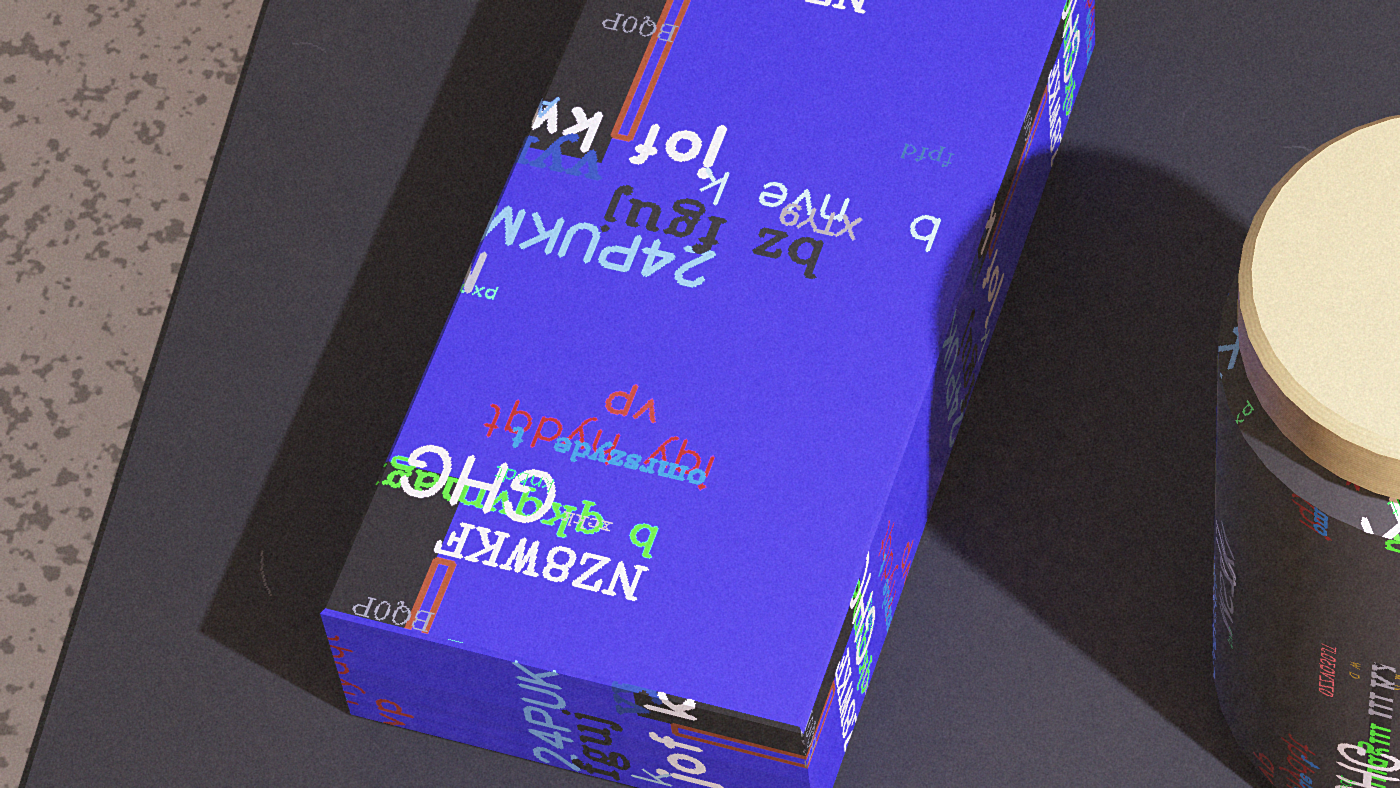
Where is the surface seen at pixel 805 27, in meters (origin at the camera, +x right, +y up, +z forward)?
(0.020, 0.068, 0.833)

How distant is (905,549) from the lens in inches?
31.53

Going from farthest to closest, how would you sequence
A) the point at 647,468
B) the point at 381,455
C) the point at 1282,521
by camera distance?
the point at 381,455 > the point at 647,468 > the point at 1282,521

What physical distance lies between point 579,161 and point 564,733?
0.11 metres

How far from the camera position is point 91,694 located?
31.88 inches

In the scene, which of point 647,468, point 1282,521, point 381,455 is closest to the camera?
point 1282,521

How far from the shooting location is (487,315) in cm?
80.3

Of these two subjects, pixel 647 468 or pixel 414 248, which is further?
pixel 414 248

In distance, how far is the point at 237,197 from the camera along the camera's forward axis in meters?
0.87

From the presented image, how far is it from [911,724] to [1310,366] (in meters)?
0.14

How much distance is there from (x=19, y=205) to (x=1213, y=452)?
3.487ft

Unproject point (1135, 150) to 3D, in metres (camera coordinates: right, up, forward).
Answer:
(0.083, 0.047, 0.857)

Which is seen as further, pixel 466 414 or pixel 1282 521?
pixel 466 414

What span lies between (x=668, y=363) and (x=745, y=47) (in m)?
0.07

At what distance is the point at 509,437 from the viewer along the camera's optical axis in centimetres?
78.8

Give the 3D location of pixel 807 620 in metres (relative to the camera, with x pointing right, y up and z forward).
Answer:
(0.018, -0.039, 0.763)

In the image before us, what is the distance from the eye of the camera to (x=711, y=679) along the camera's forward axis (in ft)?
2.49

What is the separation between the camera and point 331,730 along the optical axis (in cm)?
80.1

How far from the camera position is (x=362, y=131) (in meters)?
0.88

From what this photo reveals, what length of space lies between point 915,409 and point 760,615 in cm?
4.9

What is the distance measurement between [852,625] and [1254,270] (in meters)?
0.12

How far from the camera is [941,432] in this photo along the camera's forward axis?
0.81 metres
